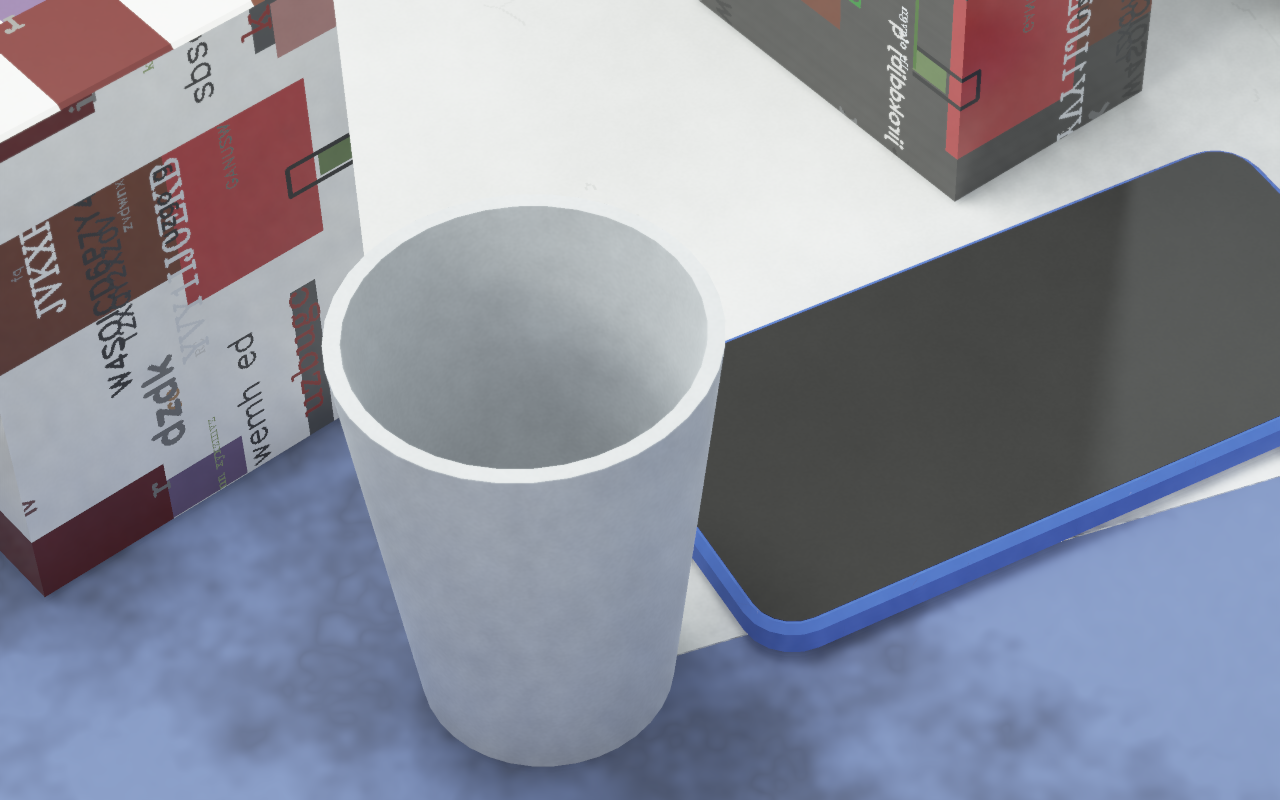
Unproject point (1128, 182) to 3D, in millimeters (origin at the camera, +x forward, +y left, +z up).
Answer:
(696, -102, 45)

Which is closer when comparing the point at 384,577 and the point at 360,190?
the point at 384,577

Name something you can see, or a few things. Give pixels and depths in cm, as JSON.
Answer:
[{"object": "cup", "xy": [532, 383], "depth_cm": 60.4}]

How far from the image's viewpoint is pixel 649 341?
587 millimetres

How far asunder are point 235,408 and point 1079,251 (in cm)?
17.6

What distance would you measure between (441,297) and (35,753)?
0.115 meters

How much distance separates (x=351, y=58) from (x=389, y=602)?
0.519ft

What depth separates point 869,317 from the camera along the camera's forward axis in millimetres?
671

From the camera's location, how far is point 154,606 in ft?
2.084

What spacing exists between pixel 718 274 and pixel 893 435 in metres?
0.064

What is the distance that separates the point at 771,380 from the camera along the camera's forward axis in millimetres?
660

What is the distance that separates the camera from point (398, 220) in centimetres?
70.6

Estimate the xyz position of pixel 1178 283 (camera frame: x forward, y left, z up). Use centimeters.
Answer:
(67.5, -10.9, 2.4)

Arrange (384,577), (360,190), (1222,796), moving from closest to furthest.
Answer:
(1222,796), (384,577), (360,190)

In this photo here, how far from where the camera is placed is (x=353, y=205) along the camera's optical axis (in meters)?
0.632

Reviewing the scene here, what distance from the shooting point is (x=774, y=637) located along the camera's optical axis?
0.619 metres

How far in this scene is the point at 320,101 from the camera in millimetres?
609

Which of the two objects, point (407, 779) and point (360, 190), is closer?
point (407, 779)
